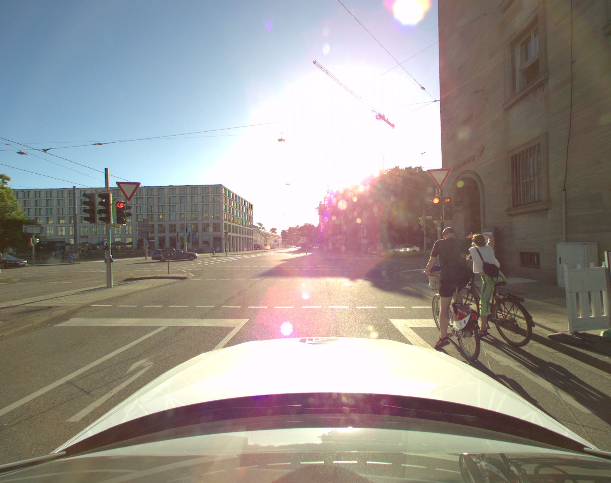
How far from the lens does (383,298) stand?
281 inches

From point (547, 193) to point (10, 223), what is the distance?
62.3 metres

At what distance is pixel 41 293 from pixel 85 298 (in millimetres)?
3267

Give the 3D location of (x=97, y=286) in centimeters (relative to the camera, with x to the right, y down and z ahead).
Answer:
(-817, 177, 991)

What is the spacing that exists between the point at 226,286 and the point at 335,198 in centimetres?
4122

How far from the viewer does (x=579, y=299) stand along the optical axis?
3456mm

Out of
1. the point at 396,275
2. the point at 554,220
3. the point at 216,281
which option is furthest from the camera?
the point at 396,275

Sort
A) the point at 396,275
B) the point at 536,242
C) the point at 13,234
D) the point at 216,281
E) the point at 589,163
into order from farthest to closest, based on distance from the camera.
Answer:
the point at 13,234, the point at 396,275, the point at 216,281, the point at 536,242, the point at 589,163

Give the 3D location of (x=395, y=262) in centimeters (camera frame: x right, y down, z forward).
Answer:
(763, 172, 2019)

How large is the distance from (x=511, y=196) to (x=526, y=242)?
1.81 metres

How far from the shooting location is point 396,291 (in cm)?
817

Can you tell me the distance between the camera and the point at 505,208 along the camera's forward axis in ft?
30.6

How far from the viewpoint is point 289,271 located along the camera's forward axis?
49.0 feet

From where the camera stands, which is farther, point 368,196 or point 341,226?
point 341,226

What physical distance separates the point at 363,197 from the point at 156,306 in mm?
40895

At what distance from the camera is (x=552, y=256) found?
7420mm

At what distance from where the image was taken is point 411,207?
4149cm

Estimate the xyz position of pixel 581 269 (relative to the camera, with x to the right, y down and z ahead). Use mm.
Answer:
(4184, 428, 3505)

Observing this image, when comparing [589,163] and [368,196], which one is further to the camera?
[368,196]

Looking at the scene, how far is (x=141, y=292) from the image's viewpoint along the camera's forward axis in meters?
8.45

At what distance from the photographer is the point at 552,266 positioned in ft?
24.3

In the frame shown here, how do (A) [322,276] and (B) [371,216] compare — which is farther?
(B) [371,216]

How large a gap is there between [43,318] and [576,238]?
44.6 feet
